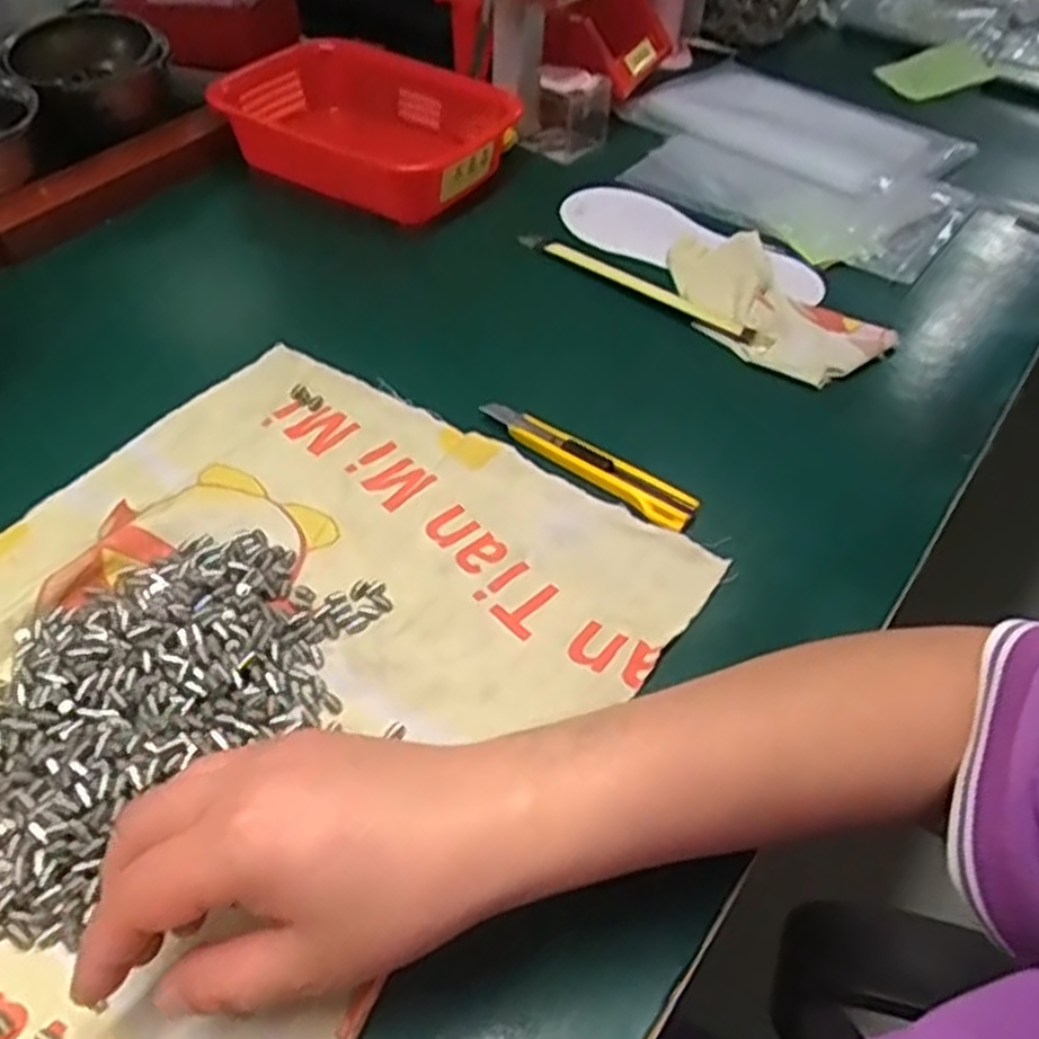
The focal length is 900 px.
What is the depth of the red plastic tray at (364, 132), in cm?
74.6
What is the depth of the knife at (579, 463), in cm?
49.1
